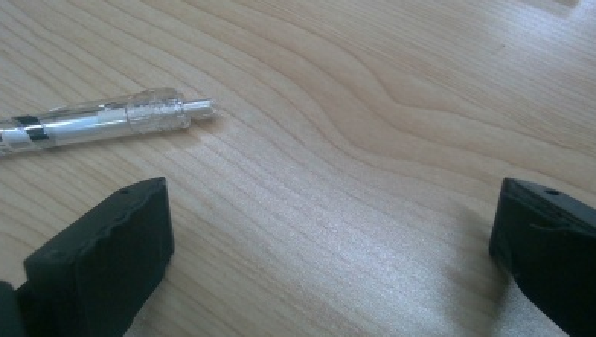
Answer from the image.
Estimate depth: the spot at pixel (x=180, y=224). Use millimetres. 102 mm
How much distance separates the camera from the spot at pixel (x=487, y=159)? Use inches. 4.3 in
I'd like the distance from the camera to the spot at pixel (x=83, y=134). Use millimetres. 109 mm
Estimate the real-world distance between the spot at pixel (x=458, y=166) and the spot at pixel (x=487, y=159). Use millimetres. 11 mm
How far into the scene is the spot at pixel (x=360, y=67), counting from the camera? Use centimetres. 12.9 cm
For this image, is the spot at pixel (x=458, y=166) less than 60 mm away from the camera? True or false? false
